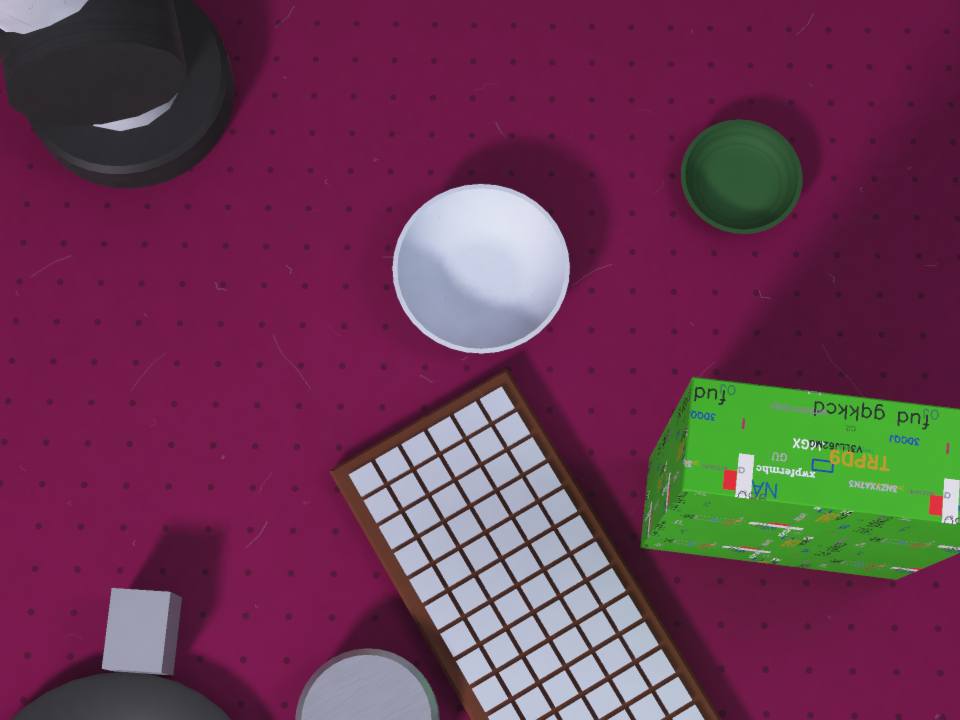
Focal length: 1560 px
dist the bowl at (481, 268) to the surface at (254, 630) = 27.3 centimetres.
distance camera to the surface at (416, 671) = 92.6 centimetres.
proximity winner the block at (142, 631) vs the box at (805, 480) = The box.
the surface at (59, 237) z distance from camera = 102.9 centimetres.
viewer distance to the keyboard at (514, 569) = 95.6 centimetres.
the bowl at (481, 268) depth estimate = 101.6 centimetres.
